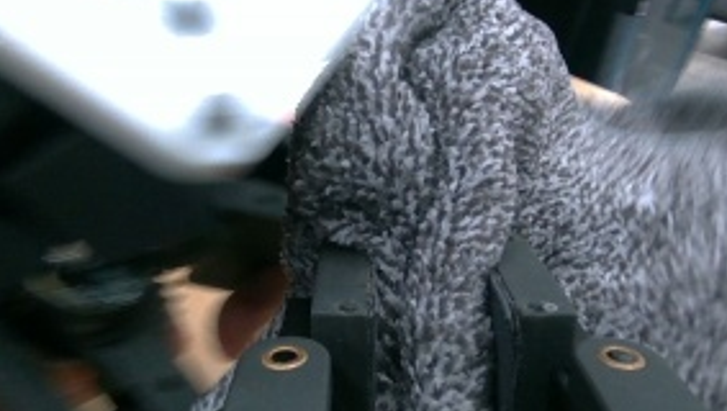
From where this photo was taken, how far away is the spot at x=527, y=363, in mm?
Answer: approx. 72 millimeters
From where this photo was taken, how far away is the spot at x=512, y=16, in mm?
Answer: approx. 95 millimeters
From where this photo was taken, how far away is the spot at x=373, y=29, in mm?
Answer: approx. 89 millimeters
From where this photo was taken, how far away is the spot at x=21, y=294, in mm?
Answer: approx. 92 millimeters
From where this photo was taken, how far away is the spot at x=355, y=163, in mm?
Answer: approx. 88 millimeters
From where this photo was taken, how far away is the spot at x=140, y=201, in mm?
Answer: approx. 103 millimeters
